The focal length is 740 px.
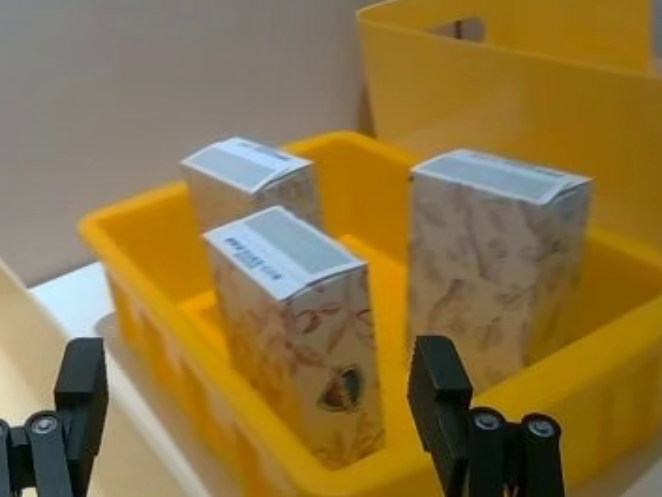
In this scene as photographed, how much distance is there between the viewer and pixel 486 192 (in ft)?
0.961

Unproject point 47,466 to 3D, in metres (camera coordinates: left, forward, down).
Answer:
(0.058, 0.148, 0.045)

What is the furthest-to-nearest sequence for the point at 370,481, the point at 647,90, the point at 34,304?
the point at 647,90, the point at 34,304, the point at 370,481

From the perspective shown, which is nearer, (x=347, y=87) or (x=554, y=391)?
(x=554, y=391)

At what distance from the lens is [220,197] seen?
13.49 inches

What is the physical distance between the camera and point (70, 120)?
449mm

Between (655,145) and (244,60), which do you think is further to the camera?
(244,60)

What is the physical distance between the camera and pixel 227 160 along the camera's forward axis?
13.70 inches

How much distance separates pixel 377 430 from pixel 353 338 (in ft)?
0.162

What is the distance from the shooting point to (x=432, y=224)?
31.7 cm

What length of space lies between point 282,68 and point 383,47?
3.04 inches

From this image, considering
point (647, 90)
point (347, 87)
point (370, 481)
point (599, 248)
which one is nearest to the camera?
point (370, 481)

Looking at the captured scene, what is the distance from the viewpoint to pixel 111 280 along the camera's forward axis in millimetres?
371

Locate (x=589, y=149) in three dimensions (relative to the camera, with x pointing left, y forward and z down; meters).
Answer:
(-0.132, 0.400, -0.052)

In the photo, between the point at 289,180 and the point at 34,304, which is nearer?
the point at 34,304

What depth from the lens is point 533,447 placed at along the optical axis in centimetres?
16.1

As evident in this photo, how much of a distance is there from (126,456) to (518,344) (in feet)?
0.526

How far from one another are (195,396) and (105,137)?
0.753 feet

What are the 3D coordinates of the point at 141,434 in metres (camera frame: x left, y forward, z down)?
(0.059, 0.227, 0.058)

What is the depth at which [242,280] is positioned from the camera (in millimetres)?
266

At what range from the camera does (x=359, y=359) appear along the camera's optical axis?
272 millimetres

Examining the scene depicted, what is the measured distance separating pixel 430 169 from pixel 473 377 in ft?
0.308

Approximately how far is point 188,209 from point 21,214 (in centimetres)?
12.3
